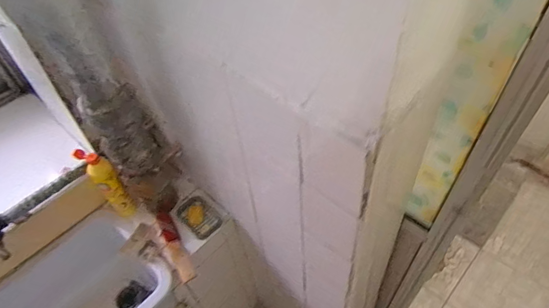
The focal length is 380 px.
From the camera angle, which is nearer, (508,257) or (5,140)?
(5,140)

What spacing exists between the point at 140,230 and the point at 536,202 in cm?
187.2

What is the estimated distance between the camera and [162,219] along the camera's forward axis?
107.2 cm

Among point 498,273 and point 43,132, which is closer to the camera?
point 43,132

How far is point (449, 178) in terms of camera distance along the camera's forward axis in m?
0.694

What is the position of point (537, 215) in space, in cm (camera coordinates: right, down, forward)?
(126.2, 29.4, 182.9)

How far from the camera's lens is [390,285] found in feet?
3.651

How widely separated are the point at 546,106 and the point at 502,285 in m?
0.898

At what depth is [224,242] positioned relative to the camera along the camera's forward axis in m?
1.128

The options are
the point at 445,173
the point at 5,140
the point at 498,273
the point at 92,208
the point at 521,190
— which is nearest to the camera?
the point at 445,173

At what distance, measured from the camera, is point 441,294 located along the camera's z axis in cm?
160.8

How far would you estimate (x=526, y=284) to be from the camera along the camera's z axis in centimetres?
160.9

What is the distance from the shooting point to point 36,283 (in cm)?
107.8

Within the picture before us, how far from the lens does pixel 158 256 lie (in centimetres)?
100.3

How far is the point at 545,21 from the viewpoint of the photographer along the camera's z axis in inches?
16.41

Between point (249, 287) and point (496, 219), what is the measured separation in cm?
126.6

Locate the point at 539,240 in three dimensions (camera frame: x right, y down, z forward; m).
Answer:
(1.205, 0.394, 1.733)

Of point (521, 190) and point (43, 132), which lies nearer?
point (43, 132)

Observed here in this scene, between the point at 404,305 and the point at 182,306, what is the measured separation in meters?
0.648

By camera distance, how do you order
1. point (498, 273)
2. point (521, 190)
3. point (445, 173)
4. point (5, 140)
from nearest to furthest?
point (445, 173) → point (5, 140) → point (498, 273) → point (521, 190)

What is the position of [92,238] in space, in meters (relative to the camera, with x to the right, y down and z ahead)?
(-0.555, 0.259, 1.159)

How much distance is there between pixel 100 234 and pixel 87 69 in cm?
62.4

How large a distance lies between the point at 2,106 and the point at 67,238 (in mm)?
579
